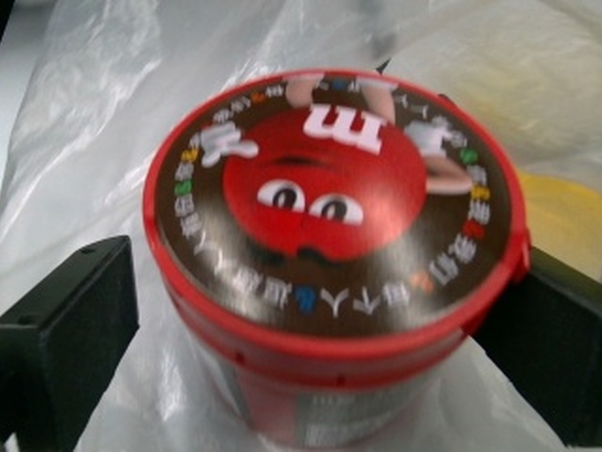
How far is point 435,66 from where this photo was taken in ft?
0.69

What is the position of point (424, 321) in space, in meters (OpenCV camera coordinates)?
(0.017, 0.014, 0.061)

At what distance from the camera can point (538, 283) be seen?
7.5 centimetres

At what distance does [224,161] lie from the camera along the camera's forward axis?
0.08m

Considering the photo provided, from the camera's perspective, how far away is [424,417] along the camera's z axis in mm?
118

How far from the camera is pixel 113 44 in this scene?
9.02 inches

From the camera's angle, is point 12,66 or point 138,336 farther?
point 12,66

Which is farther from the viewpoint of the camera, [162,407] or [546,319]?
[162,407]

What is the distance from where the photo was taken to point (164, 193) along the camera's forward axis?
62 mm

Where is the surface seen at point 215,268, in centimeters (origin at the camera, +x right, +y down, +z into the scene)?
(-1.3, 0.7, 6.3)

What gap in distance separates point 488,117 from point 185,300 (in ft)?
0.56

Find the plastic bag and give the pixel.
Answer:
[91, 121]

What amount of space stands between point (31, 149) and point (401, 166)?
0.582 ft

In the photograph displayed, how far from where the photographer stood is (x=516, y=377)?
82 millimetres

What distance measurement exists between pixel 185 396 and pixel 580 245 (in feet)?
0.46

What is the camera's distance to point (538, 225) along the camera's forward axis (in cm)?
15.6

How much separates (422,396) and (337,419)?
0.05 metres
